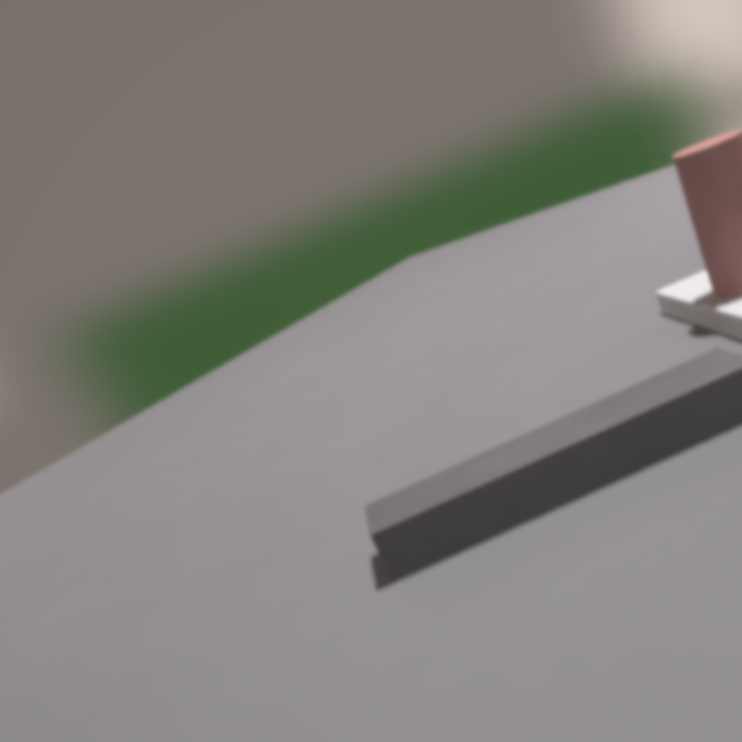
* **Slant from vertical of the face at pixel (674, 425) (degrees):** 0
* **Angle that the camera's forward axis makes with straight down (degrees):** 79
